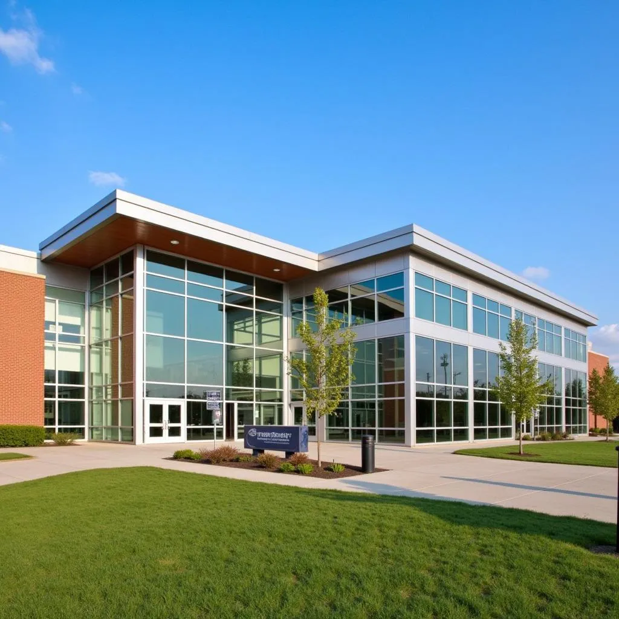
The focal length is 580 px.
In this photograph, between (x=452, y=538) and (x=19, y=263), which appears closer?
(x=452, y=538)

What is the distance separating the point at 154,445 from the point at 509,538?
807 inches

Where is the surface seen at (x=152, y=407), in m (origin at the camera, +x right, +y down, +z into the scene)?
(-7.01, 4.36, 25.70)

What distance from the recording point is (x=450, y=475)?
14672 millimetres

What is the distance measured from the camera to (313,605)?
5.41 metres

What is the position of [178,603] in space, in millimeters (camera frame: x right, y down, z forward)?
(-1251, 2798, 5473)

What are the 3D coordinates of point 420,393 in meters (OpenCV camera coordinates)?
(5.24, 3.98, 27.17)

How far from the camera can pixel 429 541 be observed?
7062 mm

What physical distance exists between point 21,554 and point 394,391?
2161 centimetres

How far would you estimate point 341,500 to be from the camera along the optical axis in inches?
392

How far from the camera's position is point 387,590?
5633 mm

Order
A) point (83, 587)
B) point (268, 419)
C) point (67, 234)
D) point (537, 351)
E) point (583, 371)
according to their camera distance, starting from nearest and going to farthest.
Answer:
point (83, 587), point (67, 234), point (268, 419), point (537, 351), point (583, 371)

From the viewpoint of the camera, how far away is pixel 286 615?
5211mm

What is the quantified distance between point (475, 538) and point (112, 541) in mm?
4656

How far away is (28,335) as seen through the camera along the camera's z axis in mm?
26234

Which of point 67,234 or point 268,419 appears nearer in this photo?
point 67,234

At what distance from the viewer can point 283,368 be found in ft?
105

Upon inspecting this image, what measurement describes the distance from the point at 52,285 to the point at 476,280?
22645mm

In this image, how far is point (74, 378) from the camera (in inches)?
1139

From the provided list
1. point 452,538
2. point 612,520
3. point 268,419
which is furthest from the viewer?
point 268,419

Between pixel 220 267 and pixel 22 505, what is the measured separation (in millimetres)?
20520

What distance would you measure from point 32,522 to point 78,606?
4.00 metres
